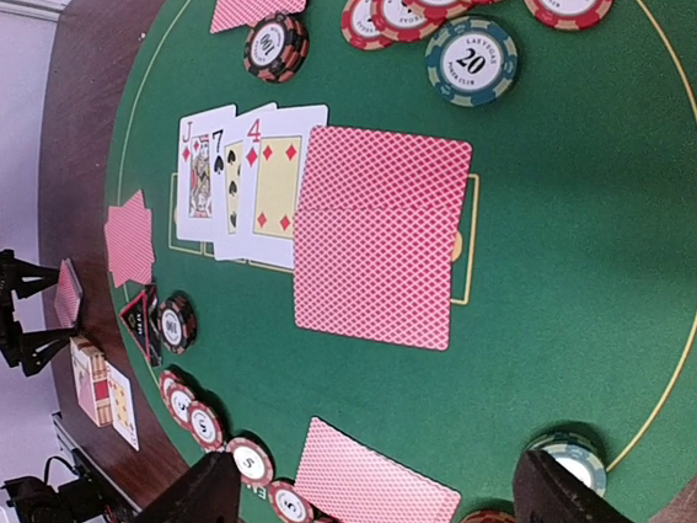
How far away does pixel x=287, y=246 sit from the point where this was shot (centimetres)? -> 22.7 centimetres.
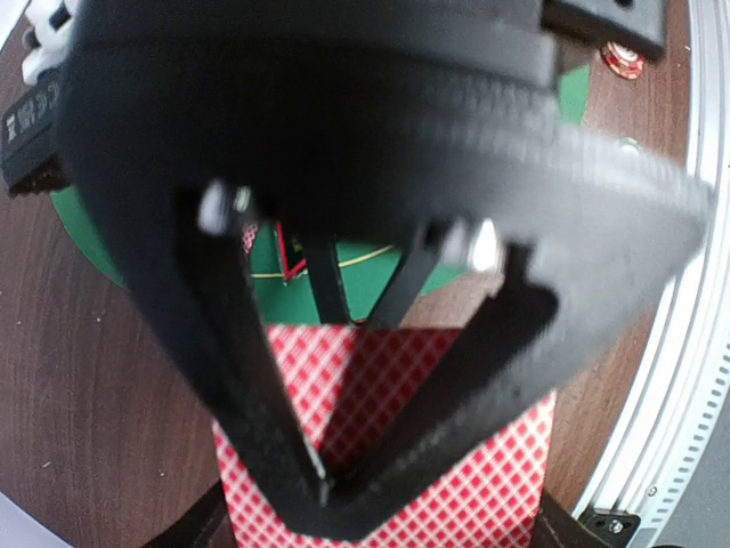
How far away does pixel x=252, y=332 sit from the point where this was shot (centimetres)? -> 4.6 centimetres.
